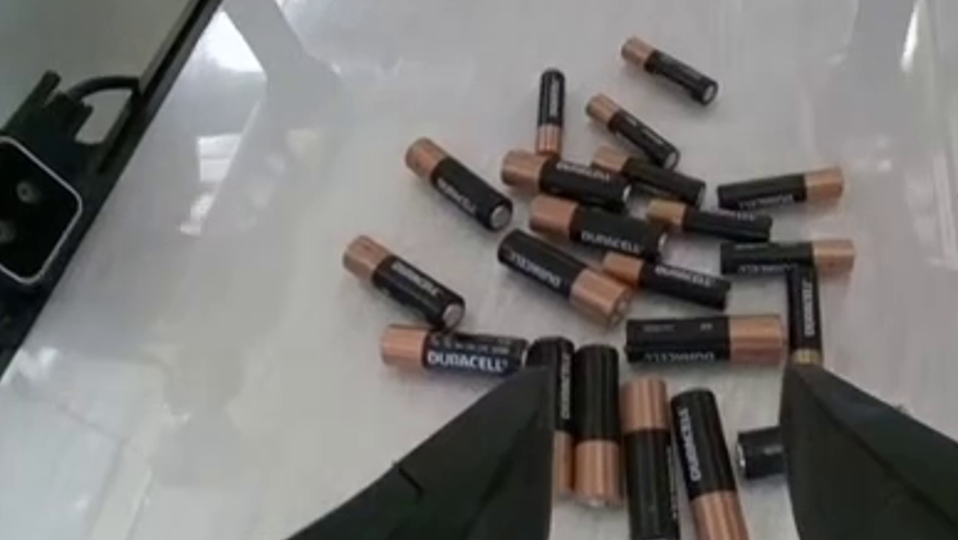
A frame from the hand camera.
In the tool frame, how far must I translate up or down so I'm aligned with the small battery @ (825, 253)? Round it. down: 3 centimetres
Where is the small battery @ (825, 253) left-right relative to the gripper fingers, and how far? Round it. right: 7 centimetres
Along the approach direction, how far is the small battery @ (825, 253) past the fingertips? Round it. 15 centimetres
